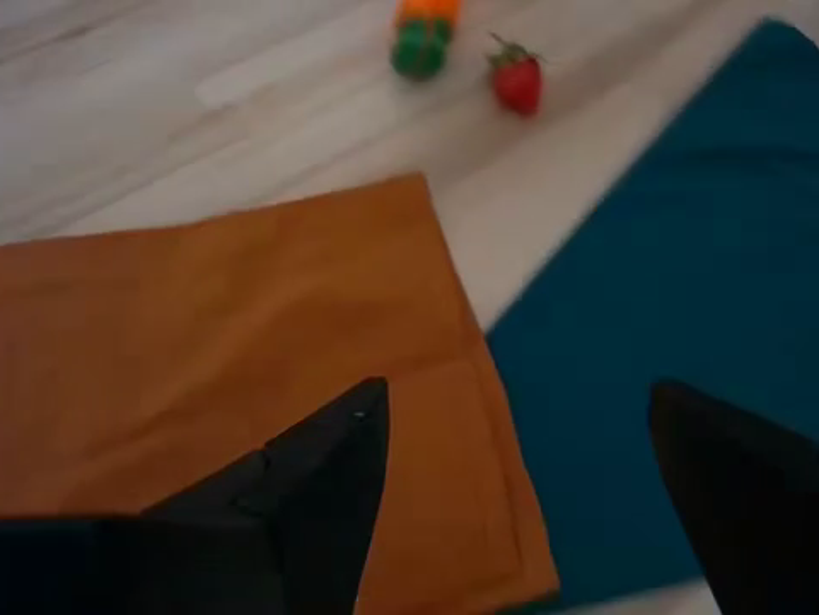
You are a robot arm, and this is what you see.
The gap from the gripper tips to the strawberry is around 28.5cm.
